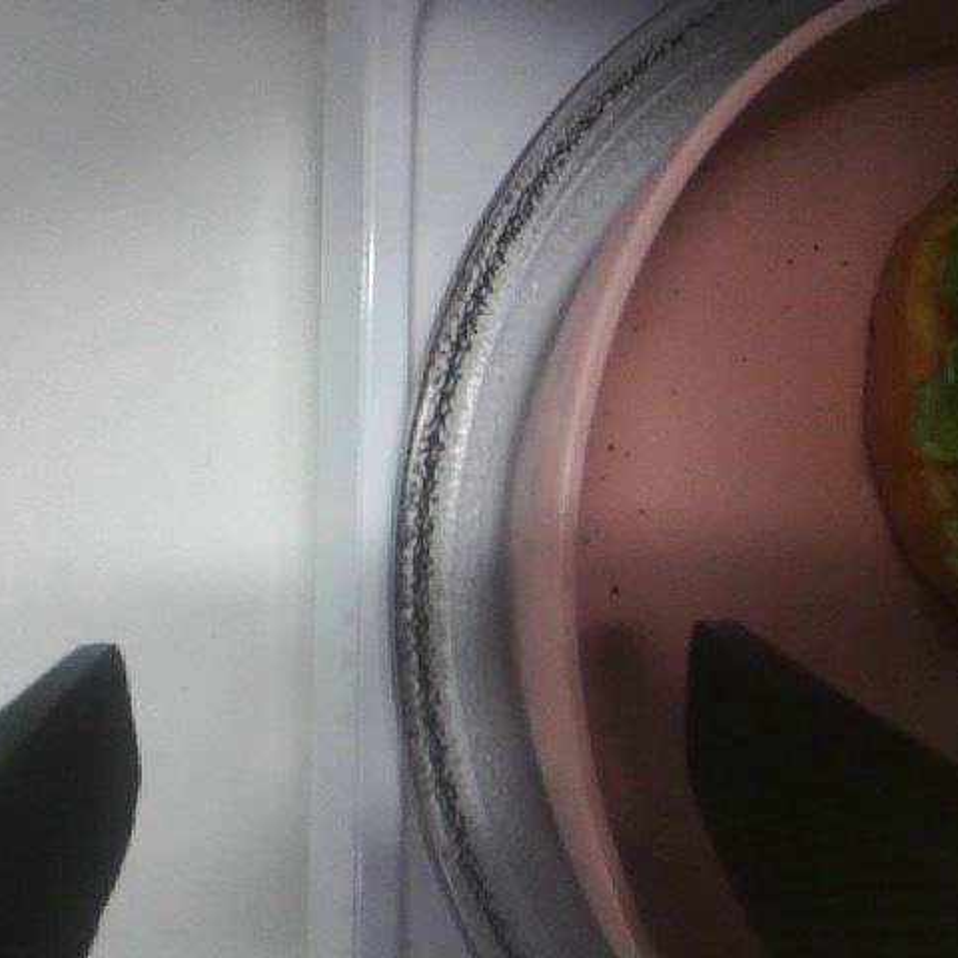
Query: How far off are the gripper fingertips from the burger seen at (949,418)? Measure in inches.
Result: About 4.8 in
